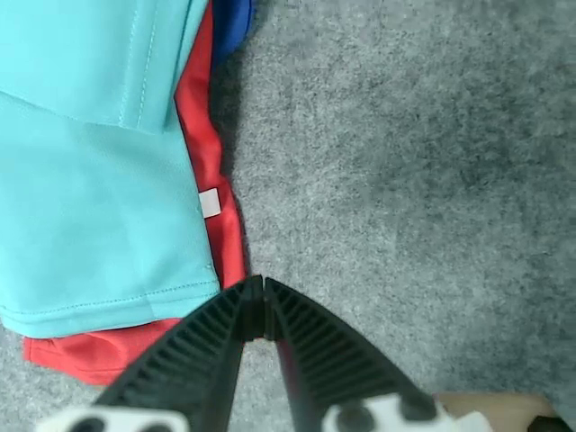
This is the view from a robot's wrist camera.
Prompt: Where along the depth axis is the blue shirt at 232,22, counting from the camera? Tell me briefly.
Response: 18.5 cm or so.

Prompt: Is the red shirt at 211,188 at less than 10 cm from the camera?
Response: no

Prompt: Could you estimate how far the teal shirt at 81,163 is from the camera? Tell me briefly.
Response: That's 17.2 cm.

